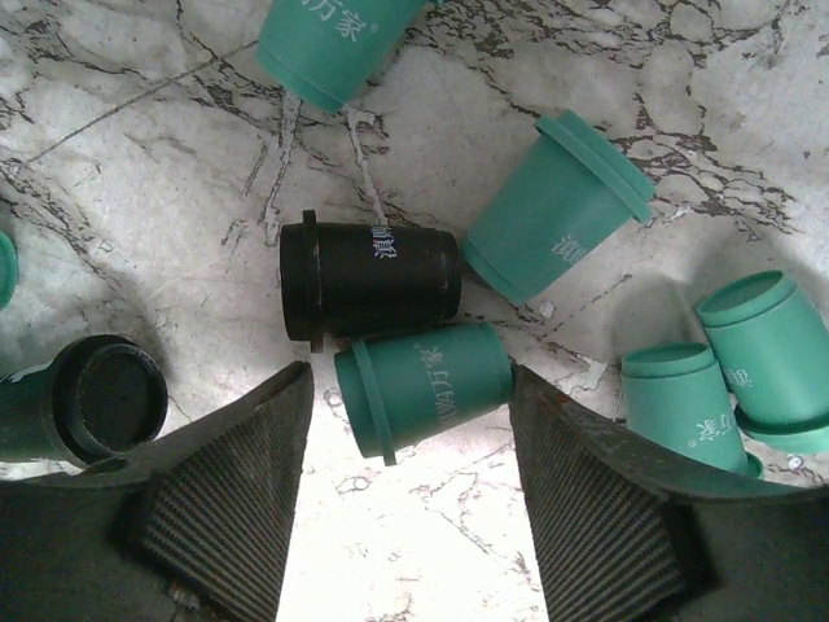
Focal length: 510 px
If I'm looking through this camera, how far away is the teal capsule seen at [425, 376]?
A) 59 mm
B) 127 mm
B)
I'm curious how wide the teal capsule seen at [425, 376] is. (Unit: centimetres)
2.7 cm
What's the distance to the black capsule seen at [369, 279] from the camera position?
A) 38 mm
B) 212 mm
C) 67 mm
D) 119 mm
D)
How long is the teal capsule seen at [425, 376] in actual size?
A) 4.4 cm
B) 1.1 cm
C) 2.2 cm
A)
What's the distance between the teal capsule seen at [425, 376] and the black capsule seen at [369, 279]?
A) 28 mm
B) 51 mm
A)
